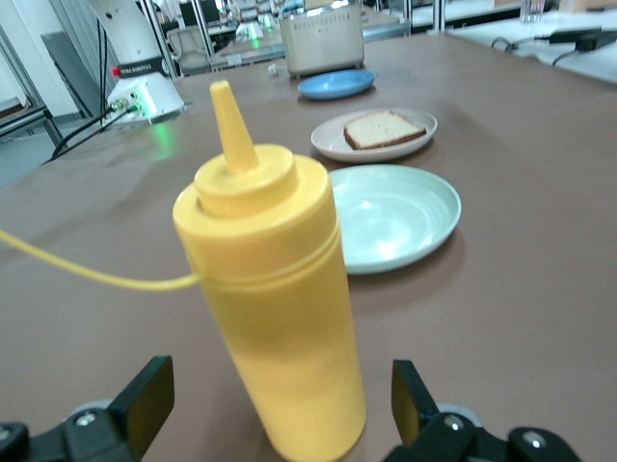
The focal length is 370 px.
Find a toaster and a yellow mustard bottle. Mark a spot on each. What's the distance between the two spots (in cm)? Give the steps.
Toaster: at (322, 38), depth ≈ 111.7 cm
Yellow mustard bottle: at (255, 220), depth ≈ 12.2 cm
Offset in the image plane ≈ 58.6 cm
Depth offset = 111.7 - 12.2 = 99.5 cm
Total distance = √(offset in the image plane² + depth offset²) = √(58.6² + 99.5²) = 115.5 cm
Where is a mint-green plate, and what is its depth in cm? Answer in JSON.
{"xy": [399, 211], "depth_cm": 40.7}
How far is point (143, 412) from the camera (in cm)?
12.3
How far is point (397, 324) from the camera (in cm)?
28.6
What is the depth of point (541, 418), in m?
0.21
